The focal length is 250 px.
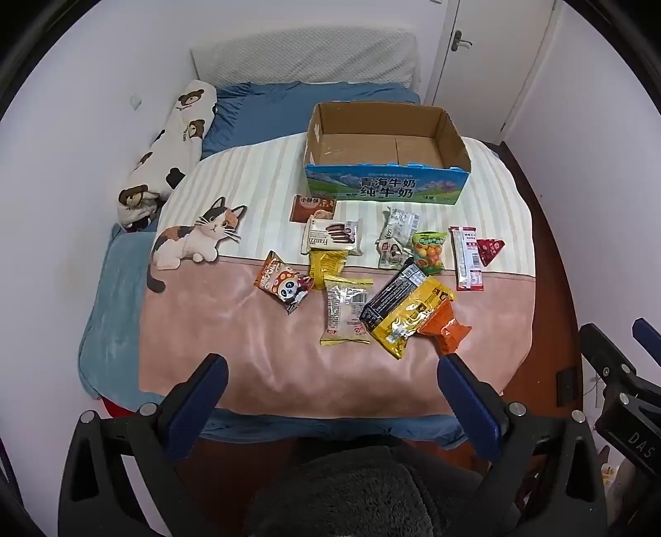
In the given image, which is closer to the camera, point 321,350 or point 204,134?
point 321,350

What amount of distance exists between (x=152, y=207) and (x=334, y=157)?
2.623 ft

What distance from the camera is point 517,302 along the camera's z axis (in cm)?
43.0

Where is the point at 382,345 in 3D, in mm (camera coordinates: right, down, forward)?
(85, 109, 395)

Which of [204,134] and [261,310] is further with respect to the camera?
[204,134]

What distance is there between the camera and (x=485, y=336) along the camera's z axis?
41.0 cm

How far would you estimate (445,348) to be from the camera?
387mm

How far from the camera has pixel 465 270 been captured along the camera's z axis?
1.512 ft

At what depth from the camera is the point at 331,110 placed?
1.712ft

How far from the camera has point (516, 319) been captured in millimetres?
420

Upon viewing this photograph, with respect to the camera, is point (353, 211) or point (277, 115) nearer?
point (353, 211)

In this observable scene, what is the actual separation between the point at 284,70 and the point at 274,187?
4.640 feet

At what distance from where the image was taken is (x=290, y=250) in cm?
44.5

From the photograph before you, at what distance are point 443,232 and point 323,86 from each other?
1439 millimetres

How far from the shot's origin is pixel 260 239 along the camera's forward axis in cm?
45.3

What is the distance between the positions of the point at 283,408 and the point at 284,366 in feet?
0.263

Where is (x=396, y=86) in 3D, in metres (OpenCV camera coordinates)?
(0.446, -1.267, 1.315)
